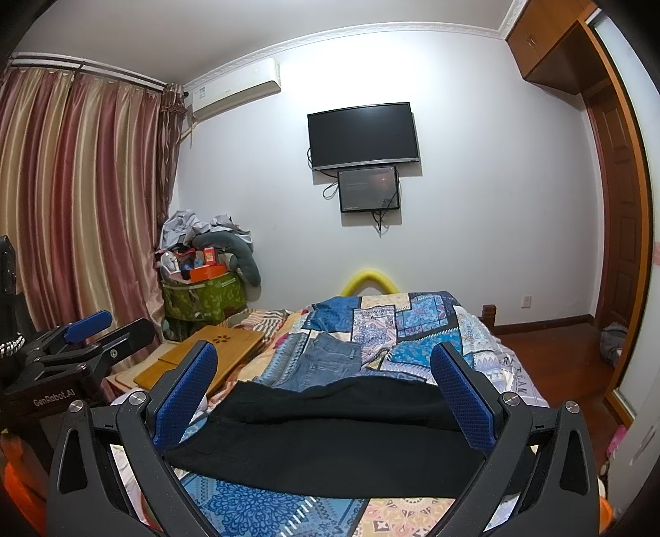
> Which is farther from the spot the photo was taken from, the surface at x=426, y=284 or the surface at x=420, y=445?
The surface at x=426, y=284
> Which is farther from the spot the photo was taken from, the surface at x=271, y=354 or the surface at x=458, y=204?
The surface at x=458, y=204
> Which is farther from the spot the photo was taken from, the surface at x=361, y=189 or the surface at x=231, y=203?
The surface at x=231, y=203
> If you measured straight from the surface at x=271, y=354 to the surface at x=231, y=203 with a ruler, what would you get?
1.53 m
